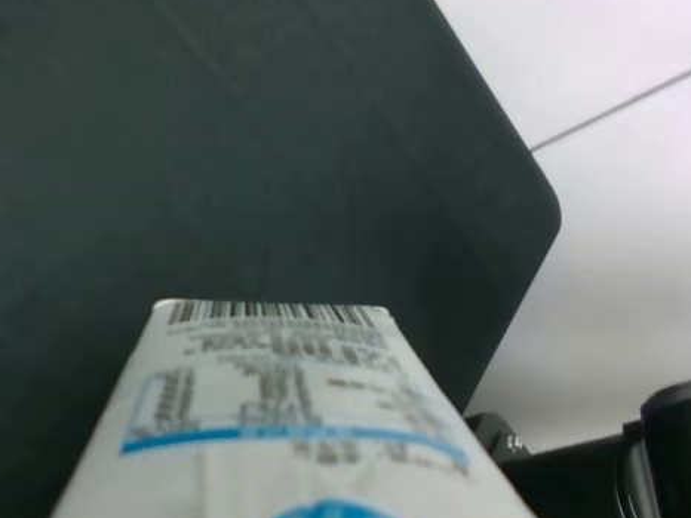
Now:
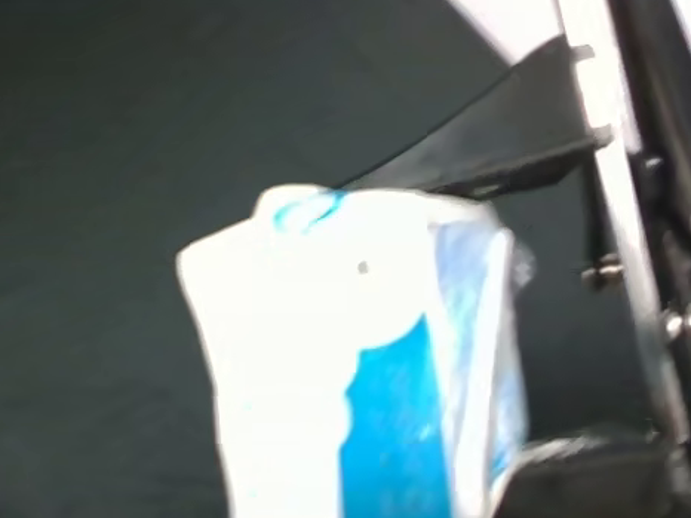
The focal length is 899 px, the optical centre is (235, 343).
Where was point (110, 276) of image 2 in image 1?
out of view
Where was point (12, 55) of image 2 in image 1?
out of view
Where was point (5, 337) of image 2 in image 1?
out of view
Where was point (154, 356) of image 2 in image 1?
out of view
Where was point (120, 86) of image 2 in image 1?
out of view
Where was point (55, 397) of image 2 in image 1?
out of view
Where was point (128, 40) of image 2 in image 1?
out of view
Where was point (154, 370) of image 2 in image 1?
out of view
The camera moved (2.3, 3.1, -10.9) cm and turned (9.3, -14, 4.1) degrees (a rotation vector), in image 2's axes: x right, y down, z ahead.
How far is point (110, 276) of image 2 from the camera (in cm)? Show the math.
In image 1: out of view, so can't triangulate
Estimated depth ≈ 51.3 cm
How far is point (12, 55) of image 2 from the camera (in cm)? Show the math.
In image 1: out of view, so can't triangulate
Estimated depth ≈ 55.2 cm
